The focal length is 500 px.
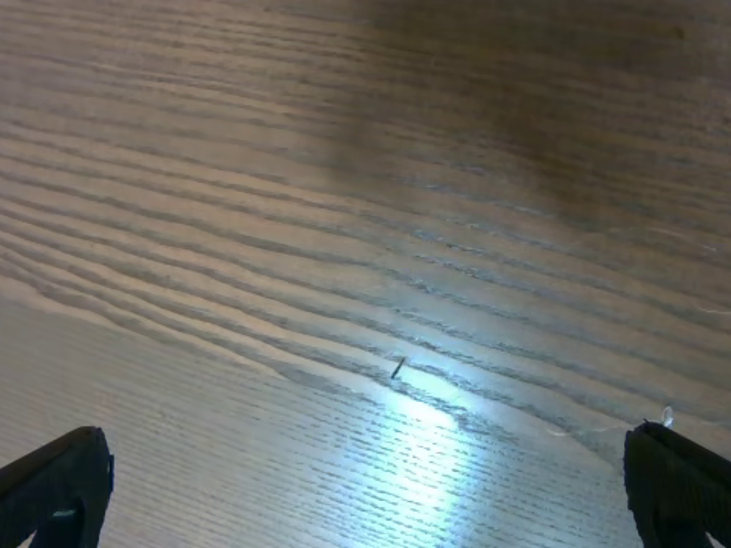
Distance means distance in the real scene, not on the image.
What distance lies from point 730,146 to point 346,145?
13.5cm

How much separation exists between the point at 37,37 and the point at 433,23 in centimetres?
17.3

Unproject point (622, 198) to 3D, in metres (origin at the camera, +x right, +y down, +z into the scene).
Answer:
(0.091, -0.027, 0.171)

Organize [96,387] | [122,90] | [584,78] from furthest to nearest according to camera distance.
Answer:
1. [96,387]
2. [122,90]
3. [584,78]

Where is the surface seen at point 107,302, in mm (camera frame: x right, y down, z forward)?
(-119, 13, 233)

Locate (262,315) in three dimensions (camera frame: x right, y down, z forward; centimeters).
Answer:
(-4.4, 1.8, 21.4)

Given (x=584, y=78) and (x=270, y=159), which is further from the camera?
(x=270, y=159)

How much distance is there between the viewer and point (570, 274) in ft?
0.588

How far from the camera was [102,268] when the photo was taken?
0.230m

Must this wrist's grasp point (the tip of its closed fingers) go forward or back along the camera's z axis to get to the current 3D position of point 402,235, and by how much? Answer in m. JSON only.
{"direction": "forward", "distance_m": 0.098}

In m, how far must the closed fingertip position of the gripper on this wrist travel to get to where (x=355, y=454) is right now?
0.126

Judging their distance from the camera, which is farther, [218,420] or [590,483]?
[218,420]

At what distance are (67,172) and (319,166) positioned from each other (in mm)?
119

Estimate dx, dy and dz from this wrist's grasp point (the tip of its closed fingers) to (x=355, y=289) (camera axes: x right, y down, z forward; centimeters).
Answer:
(-0.7, -2.7, 10.6)

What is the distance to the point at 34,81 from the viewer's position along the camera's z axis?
224 millimetres

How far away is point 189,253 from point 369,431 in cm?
10.9

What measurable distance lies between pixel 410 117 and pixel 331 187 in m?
0.041

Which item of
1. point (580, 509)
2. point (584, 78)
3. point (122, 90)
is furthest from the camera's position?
point (122, 90)

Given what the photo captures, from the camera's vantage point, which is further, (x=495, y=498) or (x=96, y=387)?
(x=96, y=387)

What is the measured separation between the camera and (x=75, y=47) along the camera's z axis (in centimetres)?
21.6

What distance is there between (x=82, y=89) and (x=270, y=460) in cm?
18.2

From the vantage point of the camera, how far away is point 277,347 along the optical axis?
0.703 ft

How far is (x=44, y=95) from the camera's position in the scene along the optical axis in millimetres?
223

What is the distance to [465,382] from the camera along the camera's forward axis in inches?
7.70

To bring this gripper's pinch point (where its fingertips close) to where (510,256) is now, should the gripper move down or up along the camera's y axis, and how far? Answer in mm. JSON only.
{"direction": "up", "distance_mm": 41}

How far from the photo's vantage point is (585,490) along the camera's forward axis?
190 millimetres

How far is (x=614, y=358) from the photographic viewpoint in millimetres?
180
